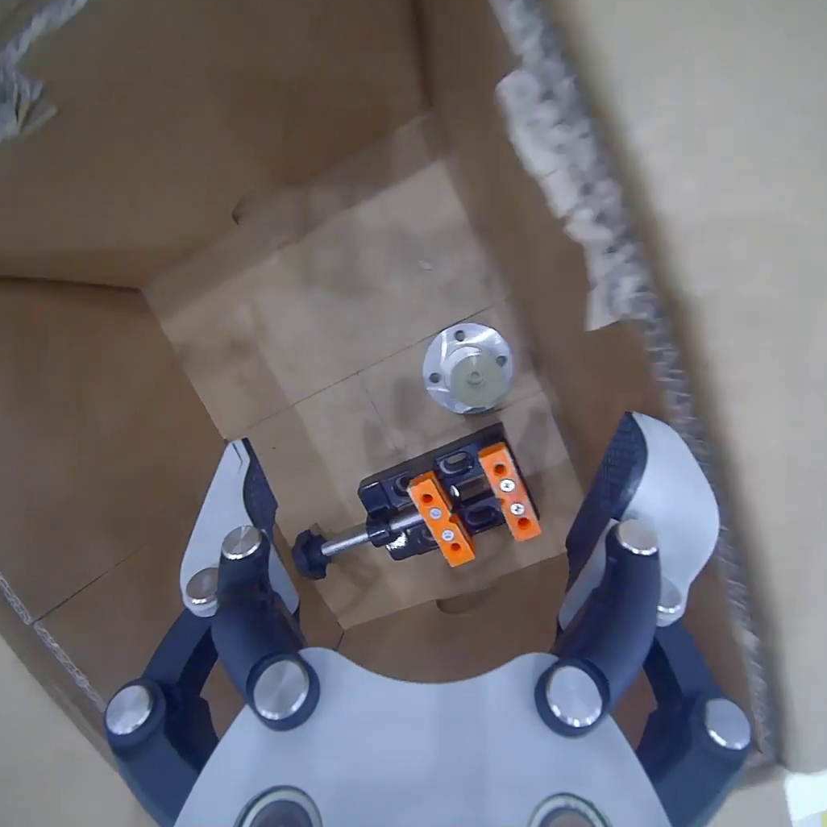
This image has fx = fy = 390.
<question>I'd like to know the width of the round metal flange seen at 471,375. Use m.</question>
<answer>0.057 meters wide.</answer>
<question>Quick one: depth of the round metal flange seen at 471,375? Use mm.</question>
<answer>About 242 millimeters.</answer>
